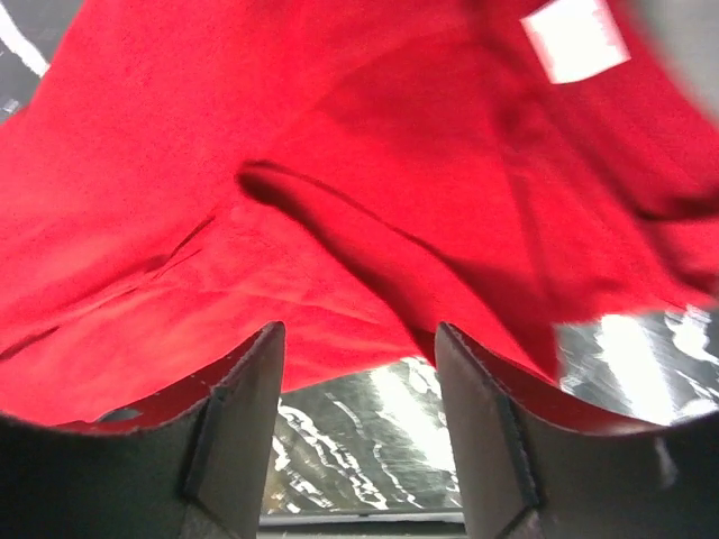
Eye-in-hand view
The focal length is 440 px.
**Question:** need distance the white neck label at pixel <573, 39> to point <651, 393>
**Answer:** 193 mm

**Question:** At what distance from the camera does point <511, 125> appear?
**Answer:** 169 mm

**Question:** The white neck label at pixel <573, 39> further away than point <651, 393>? Reply YES or NO.
**Answer:** NO

**Question:** I'd like to know how much farther point <325, 498> is than point <120, 206> from where the camera is.
**Answer:** 163 mm

**Question:** What distance is point <10, 245> from the camera at?
**Answer:** 297 mm

**Question:** How much distance separates the camera from point <374, 111>?
**Answer:** 180 mm

**Question:** How far is point <618, 428> from where the picture was taken?
**Answer:** 61 mm

**Question:** Any idea how far point <511, 125> is from point <618, 428>?
**Answer:** 136 mm

